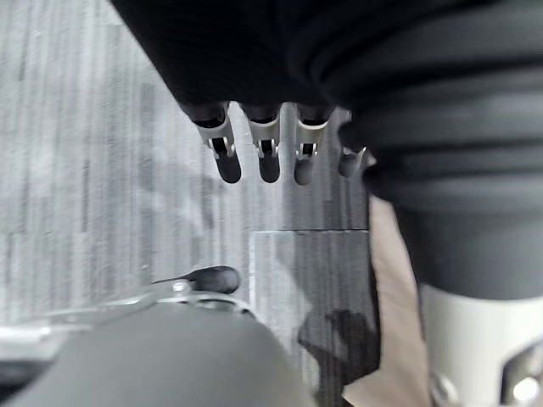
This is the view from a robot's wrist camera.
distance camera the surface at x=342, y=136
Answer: Roughly 2.8 in from the viewpoint.
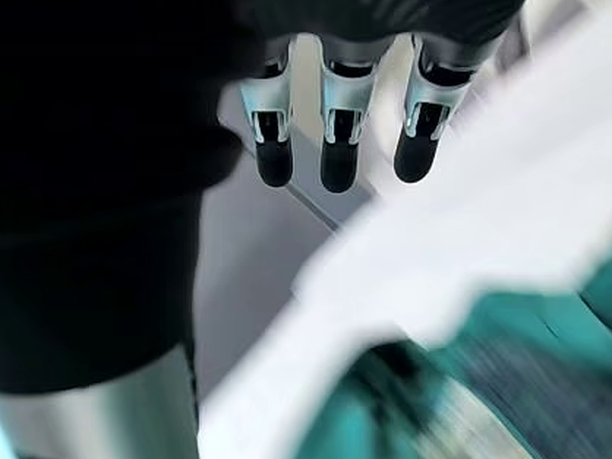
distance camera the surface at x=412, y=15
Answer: Roughly 2.8 in from the viewpoint.
